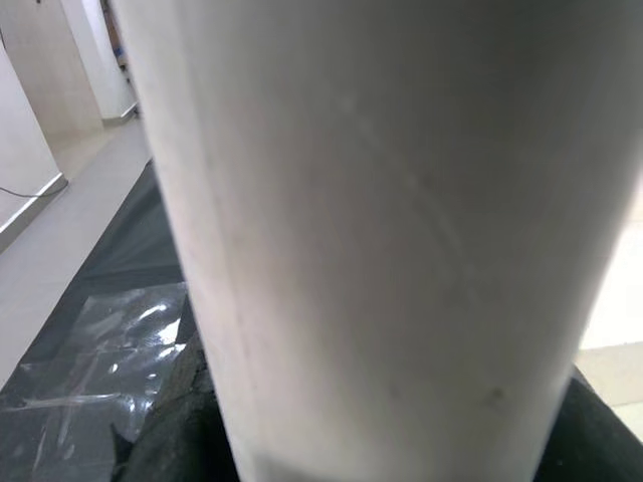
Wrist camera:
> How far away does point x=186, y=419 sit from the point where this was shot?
62 millimetres
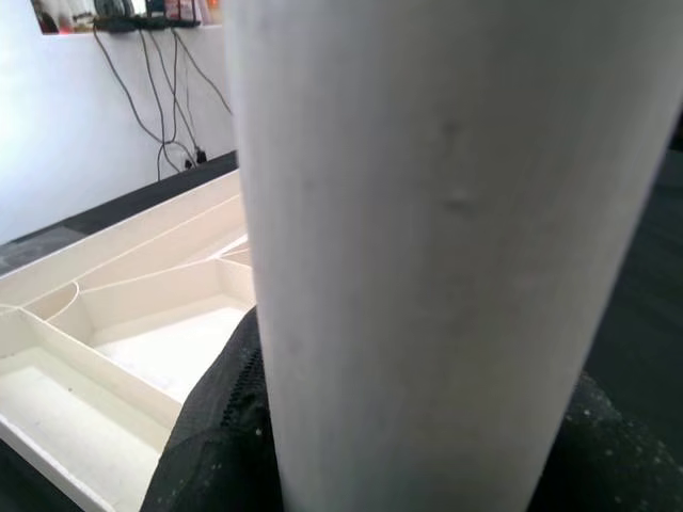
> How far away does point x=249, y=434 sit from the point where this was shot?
61 millimetres
